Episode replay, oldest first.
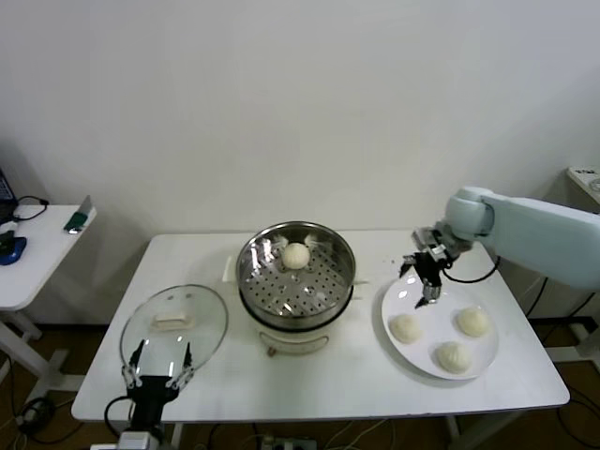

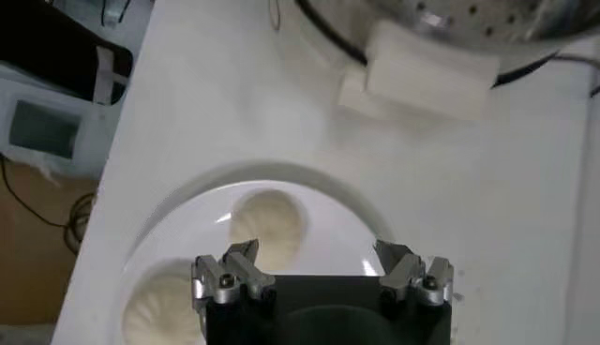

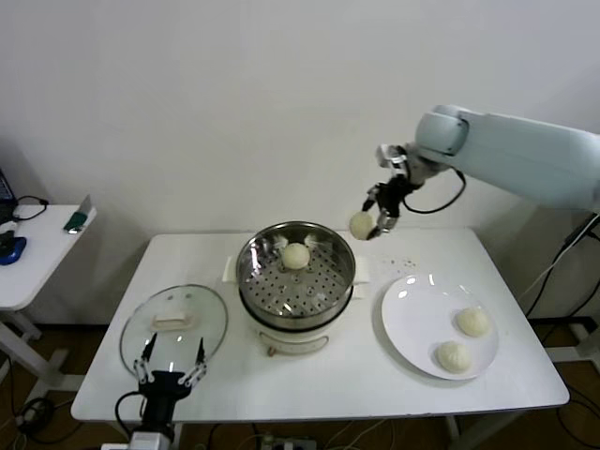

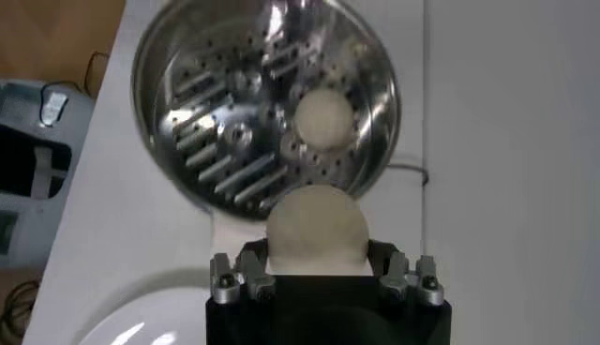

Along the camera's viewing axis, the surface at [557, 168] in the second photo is 408 millimetres out.
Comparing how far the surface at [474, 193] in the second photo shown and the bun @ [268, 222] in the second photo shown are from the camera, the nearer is the bun @ [268, 222] in the second photo shown.
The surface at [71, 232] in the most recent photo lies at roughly 454 millimetres from the camera.
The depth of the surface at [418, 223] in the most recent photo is 570 millimetres.
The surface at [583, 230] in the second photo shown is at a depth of 399 millimetres.
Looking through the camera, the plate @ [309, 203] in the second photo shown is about 348 millimetres away.
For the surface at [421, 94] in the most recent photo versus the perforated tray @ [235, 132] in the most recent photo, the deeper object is the surface at [421, 94] in the most recent photo.
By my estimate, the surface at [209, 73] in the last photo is 395 millimetres from the camera.
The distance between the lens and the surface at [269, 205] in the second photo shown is 340 millimetres.
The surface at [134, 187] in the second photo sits 352 millimetres from the camera.
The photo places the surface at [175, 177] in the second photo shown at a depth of 358 millimetres.
